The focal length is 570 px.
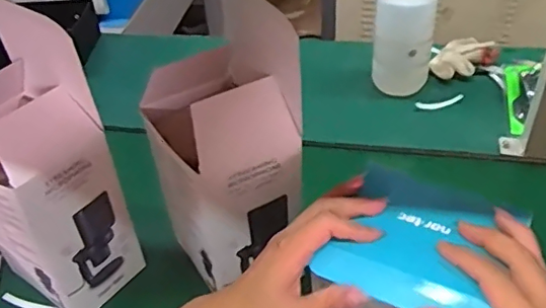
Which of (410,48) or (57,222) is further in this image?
(410,48)

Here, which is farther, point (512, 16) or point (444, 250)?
point (512, 16)

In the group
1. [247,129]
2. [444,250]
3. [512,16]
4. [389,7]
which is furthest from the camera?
[512,16]

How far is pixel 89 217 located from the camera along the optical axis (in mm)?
643

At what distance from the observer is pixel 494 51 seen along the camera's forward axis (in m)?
1.073

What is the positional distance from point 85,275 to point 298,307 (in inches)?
13.19

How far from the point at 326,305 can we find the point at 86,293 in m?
0.369

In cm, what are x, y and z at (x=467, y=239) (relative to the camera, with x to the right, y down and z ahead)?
(15.3, 6.8, 45.0)

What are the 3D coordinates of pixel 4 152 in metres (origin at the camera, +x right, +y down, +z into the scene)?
(-0.271, -0.002, 0.560)

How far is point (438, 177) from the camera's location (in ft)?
3.143

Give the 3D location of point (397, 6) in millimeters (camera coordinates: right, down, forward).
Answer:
(204, -241, 939)

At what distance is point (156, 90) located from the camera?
2.120ft

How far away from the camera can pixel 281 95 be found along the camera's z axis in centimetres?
57.8

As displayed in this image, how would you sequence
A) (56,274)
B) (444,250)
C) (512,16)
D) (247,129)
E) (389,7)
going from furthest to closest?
(512,16) → (389,7) → (56,274) → (247,129) → (444,250)

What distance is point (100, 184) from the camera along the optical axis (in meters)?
0.639

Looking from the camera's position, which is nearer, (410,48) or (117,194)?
(117,194)

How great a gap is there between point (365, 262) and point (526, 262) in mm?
117

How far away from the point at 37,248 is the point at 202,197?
0.658ft

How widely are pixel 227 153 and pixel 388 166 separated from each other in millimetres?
472

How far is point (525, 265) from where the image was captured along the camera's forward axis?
42.3 centimetres

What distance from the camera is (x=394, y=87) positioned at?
1.031 metres

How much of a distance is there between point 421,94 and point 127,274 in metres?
0.609

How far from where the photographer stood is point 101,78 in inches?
45.68
